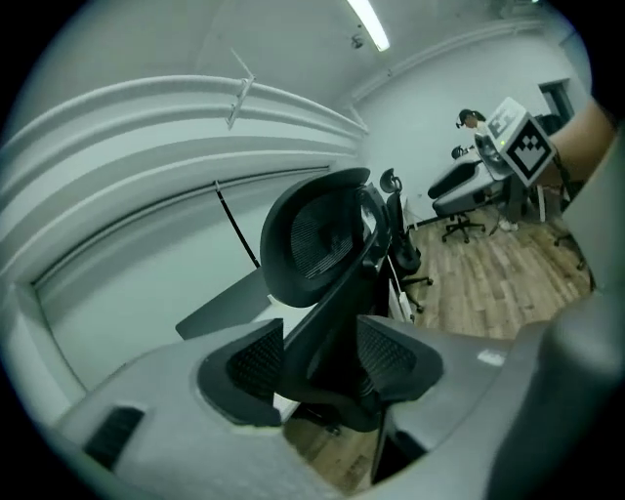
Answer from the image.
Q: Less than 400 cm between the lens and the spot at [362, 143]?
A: Yes.
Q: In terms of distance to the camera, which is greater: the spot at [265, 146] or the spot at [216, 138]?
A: The spot at [265, 146] is further away.
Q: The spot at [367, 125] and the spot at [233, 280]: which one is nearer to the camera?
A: It looks like the spot at [233, 280] is nearer.
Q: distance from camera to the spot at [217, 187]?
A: 101.8 cm from the camera.
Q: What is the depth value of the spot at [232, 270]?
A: Its depth is about 102.0 cm.
